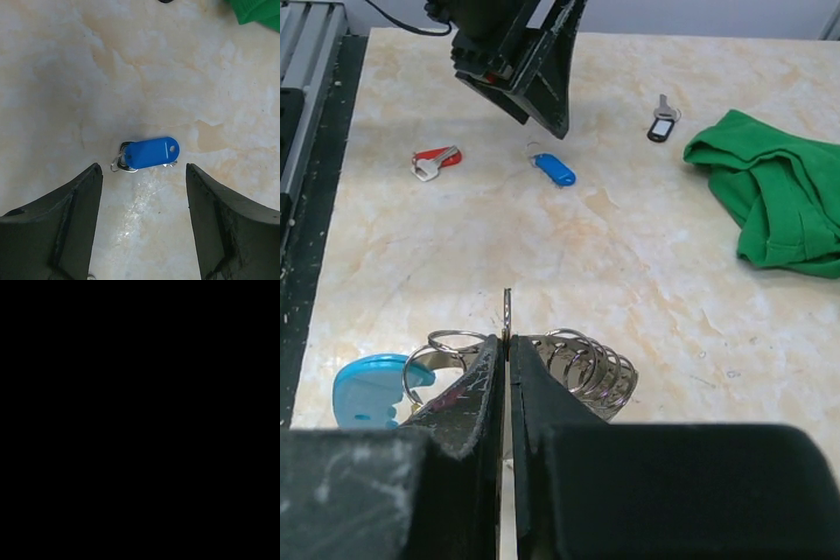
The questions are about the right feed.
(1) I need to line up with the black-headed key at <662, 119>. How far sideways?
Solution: Should be 16cm to the right.
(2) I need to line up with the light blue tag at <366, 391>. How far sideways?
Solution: Should be 6cm to the left.
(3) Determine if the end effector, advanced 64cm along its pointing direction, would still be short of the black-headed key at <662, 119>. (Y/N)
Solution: N
